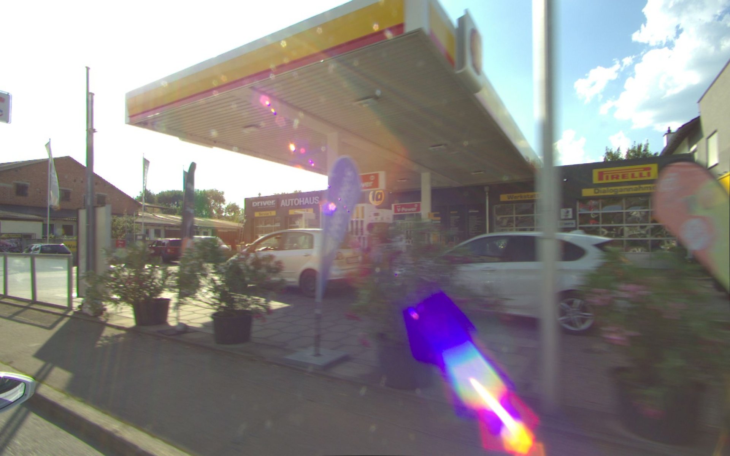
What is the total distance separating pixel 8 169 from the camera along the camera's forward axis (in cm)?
3585

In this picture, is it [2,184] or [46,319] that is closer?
[46,319]

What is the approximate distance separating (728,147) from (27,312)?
19587 mm

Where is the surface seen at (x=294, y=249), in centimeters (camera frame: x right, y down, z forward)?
(-178, 34, 935)

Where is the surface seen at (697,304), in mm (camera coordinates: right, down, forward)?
(2313, 464, 2604)

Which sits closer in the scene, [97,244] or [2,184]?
[97,244]

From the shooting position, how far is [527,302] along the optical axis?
19.9 feet

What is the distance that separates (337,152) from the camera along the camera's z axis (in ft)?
37.9

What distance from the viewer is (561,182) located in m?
2.66

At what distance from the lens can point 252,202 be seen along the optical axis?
1247 inches

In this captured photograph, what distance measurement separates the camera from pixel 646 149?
40.4 m

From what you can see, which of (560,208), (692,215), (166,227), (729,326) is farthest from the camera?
(166,227)

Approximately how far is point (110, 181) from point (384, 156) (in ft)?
142

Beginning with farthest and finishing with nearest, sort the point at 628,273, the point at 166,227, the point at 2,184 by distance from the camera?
1. the point at 166,227
2. the point at 2,184
3. the point at 628,273

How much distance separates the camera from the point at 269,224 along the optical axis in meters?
33.8

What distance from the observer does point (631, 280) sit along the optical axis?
276 centimetres

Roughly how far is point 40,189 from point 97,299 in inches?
1688

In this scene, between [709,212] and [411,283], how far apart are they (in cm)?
271

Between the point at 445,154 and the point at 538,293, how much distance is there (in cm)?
976

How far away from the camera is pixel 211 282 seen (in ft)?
15.7

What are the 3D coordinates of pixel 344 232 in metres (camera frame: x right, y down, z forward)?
(-0.25, -0.03, 4.48)

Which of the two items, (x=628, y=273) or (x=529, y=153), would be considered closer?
(x=628, y=273)

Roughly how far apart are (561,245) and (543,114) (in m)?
0.95
